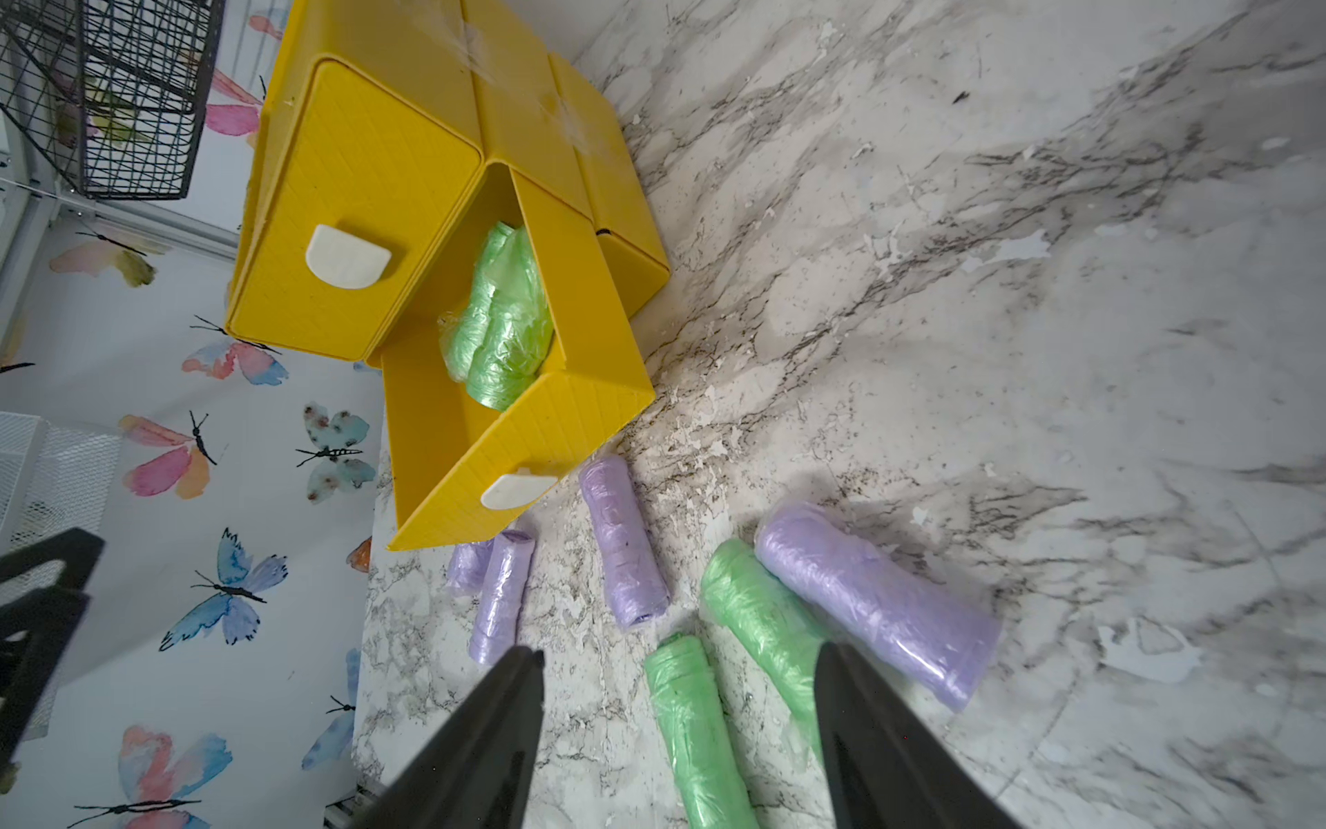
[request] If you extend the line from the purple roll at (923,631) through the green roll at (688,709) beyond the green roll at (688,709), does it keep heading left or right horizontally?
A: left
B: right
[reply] A
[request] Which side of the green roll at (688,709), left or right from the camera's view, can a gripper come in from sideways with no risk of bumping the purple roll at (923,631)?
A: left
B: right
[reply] A
